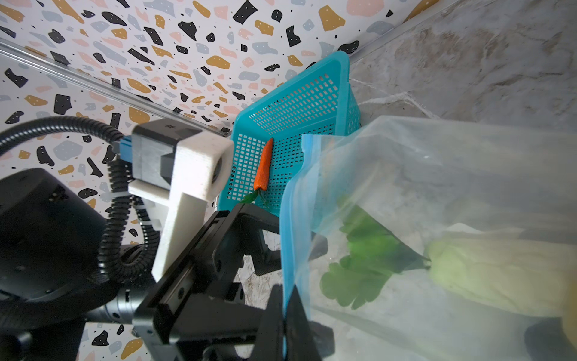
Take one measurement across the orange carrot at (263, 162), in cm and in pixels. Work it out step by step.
True span ≈ 12.9 cm
Opposite edges: (260, 188), (267, 141)
Apparent span = sqrt((267 - 260)^2 + (188 - 141)^2) = 48 px
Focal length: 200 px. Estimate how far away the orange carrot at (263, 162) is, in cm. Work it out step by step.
Distance = focal length * true span / apparent span = 200 * 12.9 / 48 = 53.8 cm
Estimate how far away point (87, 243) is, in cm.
13.3
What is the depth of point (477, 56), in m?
0.26
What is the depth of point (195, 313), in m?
0.10
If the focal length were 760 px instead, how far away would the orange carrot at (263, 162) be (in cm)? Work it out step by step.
Distance = focal length * true span / apparent span = 760 * 12.9 / 48 = 204.2 cm
